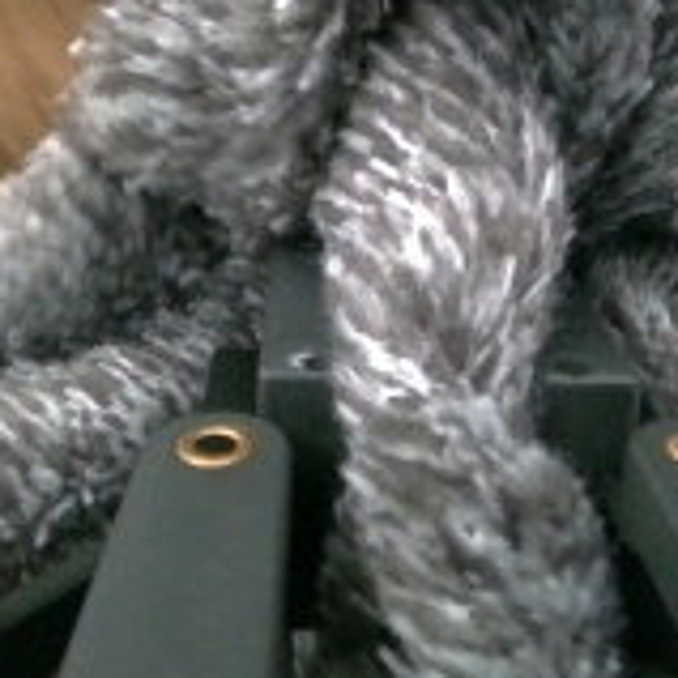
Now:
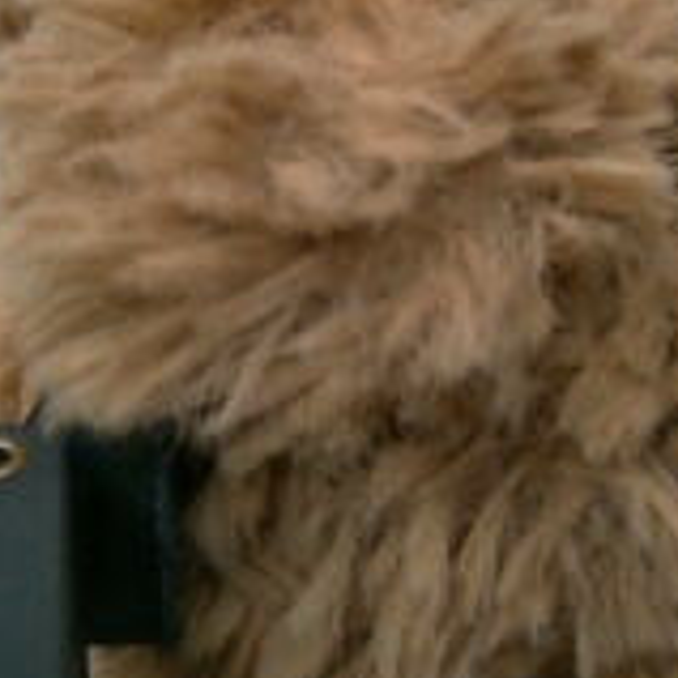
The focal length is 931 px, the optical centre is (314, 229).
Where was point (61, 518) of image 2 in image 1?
on the gripper
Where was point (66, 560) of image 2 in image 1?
on the gripper
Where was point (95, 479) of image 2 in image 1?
on the gripper
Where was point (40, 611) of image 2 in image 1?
on the gripper
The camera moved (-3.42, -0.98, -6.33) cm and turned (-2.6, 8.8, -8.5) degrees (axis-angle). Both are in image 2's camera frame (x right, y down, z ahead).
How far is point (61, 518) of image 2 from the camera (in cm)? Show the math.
In image 1: it moves with the camera, so can't triangulate
Depth ~ 6.3 cm
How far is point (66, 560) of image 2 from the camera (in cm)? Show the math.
In image 1: it moves with the camera, so can't triangulate
Depth ~ 5.9 cm
